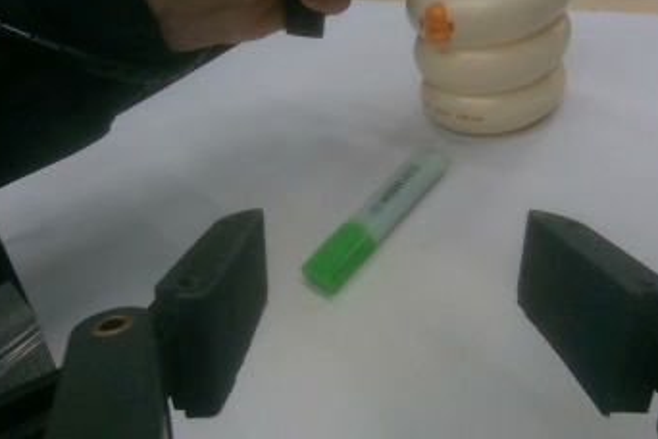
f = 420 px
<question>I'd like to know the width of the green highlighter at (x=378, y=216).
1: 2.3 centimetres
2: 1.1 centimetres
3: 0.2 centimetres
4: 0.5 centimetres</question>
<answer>1</answer>
